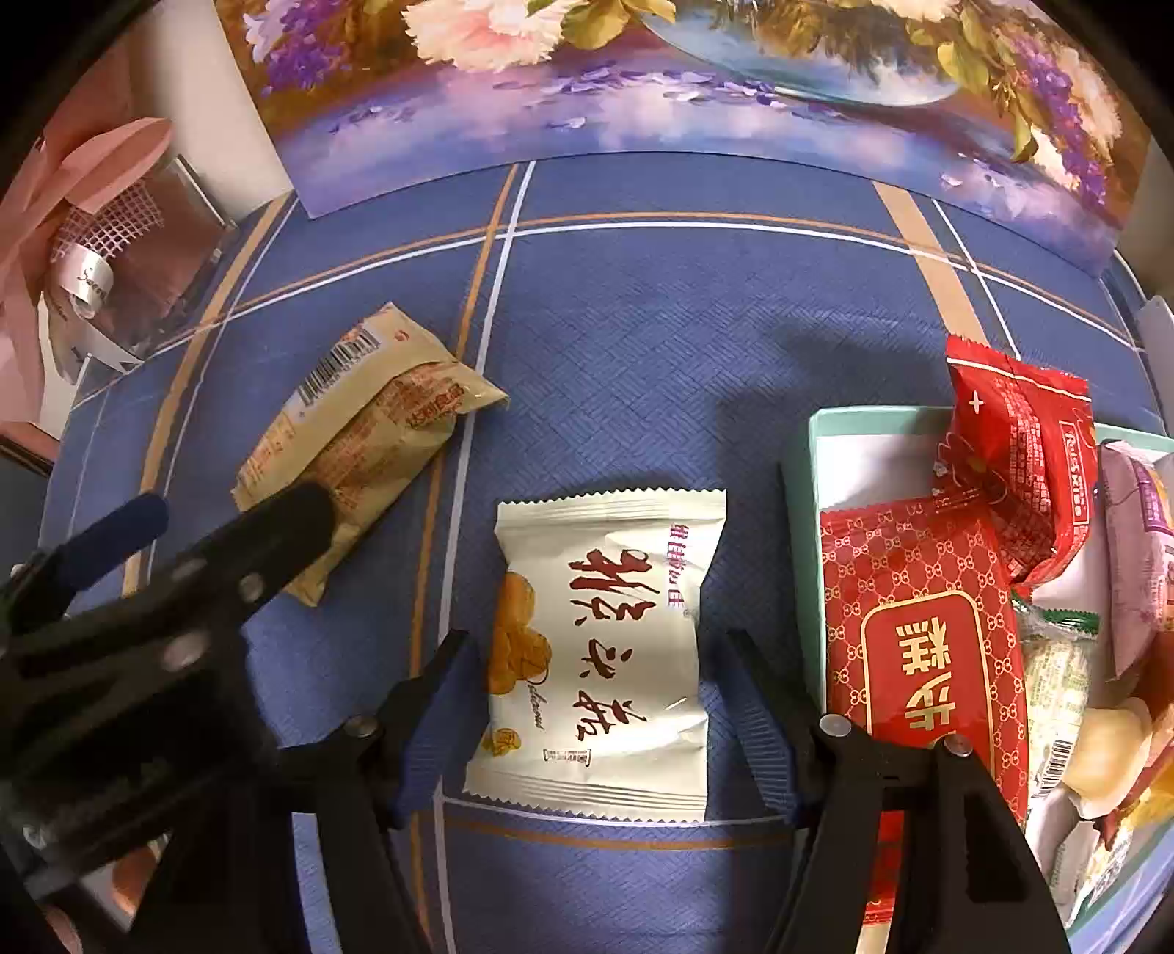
Turned a quarter turn counterclockwise, would the red patterned packet @ column 923, row 643 sit above the white packet @ column 596, row 717 in the picture?
Yes
If your gaze crosses the photo side to side and lands on the red patterned packet @ column 923, row 643 later than the white packet @ column 596, row 717, which edge is it heading toward, left or right?
Right
